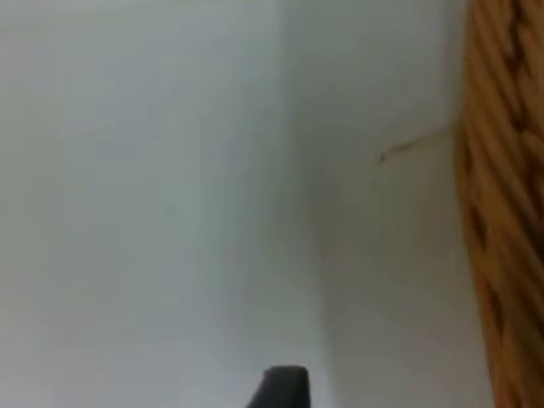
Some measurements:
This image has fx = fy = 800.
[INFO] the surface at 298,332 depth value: 19.5cm.
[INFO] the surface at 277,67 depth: 20.4cm.
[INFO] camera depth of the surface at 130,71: 19.5cm.
